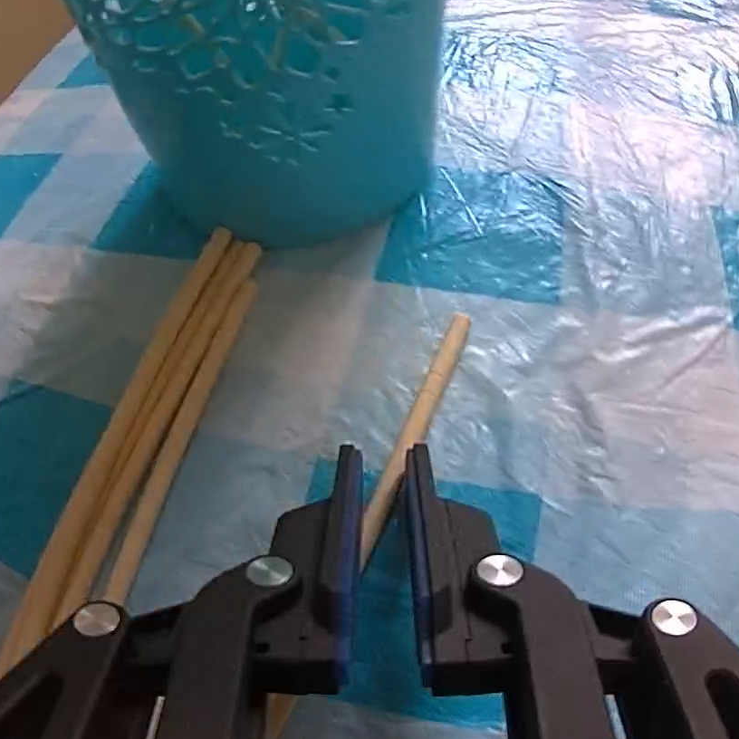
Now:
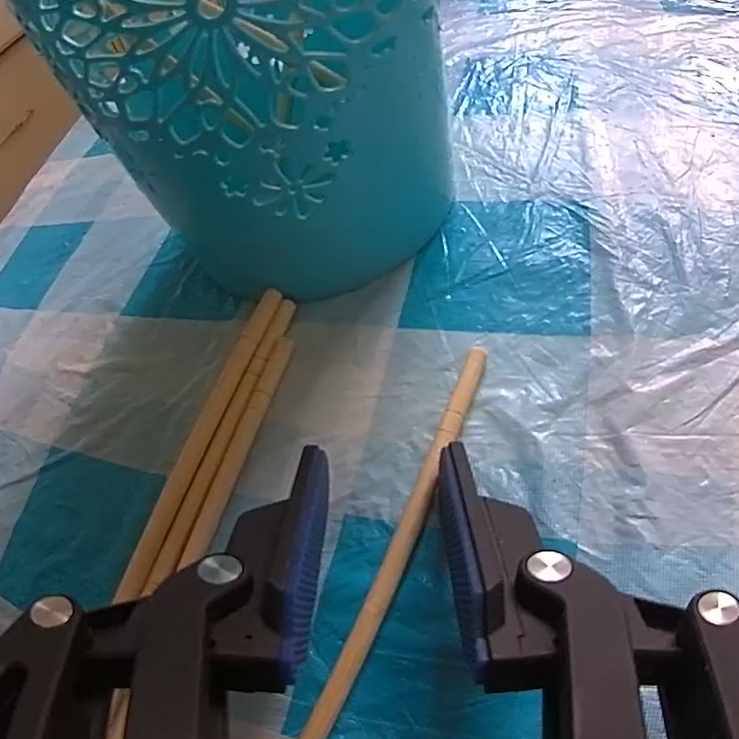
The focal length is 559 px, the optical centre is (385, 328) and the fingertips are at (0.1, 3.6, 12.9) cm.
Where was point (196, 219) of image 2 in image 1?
[182, 157]
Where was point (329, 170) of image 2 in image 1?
[329, 121]
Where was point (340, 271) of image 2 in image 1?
[317, 221]
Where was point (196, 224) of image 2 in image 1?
[182, 161]
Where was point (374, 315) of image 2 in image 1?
[349, 267]
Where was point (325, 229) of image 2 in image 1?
[313, 178]
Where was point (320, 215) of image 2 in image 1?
[312, 163]
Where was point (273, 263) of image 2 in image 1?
[252, 207]
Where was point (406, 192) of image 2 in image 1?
[394, 151]
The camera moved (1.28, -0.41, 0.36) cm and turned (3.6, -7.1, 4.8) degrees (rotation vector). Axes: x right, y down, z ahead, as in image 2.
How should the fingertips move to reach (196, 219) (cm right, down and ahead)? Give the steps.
Same point in image 1: (182, 157)
Lens distortion: too large to triangulate
Depth by eye: about 15.0 cm
Right of the camera: about -5.4 cm
Down from the camera: about -3.1 cm
Offset = (right, down, depth) - fingertips = (-5.4, -3.1, 15.0) - (0.1, 3.6, 12.9) = (-5.5, -6.7, 2.1) cm
Between the fingers? no
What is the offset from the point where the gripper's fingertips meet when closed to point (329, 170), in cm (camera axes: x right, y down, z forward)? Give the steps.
Same point in image 1: (329, 121)
Lens distortion: small
With the camera's turn undone = (329, 121) rotated by (-3.6, 7.1, -4.8) degrees = (384, 164)
Disparity in x = 384 - 329 = 55 px
Pixels from centre = 384 - 385 = -1 px
Depth = (focal length * move right - pixels from centre * move ahead) / disparity = (559 * 1.28 - (-1) * 0.36) / 55 = (715.52 - (-0.36)) / 55 = 715.88 / 55 = 13.0 cm
Right of the camera = (x - centre x) * depth / focal length = (329 - 385) * 13.0 / 559 = -1.3 cm
Down from the camera = (y - centre y) * depth / focal length = (170 - 328) * 13.0 / 559 = -3.7 cm
Offset = (right, down, depth) - fingertips = (-1.3, -3.7, 13.0) - (0.1, 3.6, 12.9) = (-1.4, -7.3, 0.1) cm
Between the fingers? no
